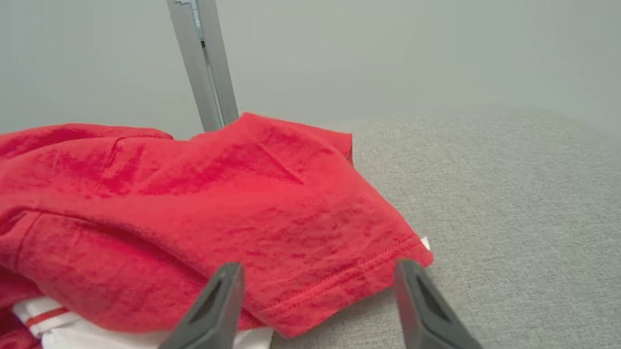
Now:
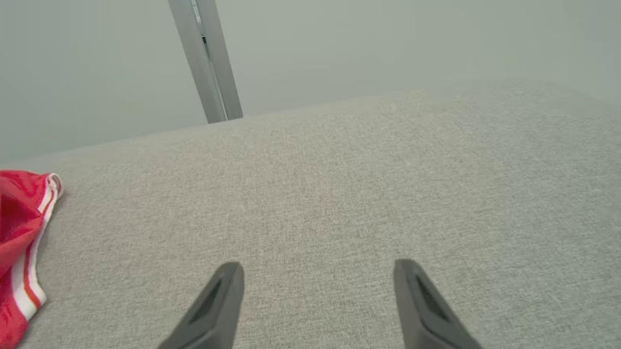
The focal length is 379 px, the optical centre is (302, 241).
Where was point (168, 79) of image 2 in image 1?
[165, 87]
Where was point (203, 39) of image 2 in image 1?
[202, 43]
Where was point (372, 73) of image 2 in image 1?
[374, 91]
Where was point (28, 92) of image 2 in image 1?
[20, 94]
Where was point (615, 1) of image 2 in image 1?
[619, 29]
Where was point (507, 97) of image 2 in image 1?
[514, 129]
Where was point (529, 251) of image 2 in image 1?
[542, 309]
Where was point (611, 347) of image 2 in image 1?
out of view
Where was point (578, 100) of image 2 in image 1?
[587, 137]
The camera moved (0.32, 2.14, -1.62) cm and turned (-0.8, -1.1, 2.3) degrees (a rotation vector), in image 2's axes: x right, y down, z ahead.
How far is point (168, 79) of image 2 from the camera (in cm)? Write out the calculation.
In image 1: (165, 87)
Lens distortion: small
With the camera's turn undone = (165, 87) rotated by (0.8, 1.1, -2.3) degrees = (166, 87)
Disparity in y = 87 - 79 = 8 px, too small to triangulate
Depth by eye ≈ 65.0 cm
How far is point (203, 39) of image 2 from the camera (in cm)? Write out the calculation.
In image 1: (202, 43)
Lens distortion: small
With the camera's turn undone = (202, 43) rotated by (0.8, 1.1, -2.3) degrees = (201, 41)
Disparity in x = 201 - 203 = -2 px, too small to triangulate
Depth by eye ≈ 62.4 cm
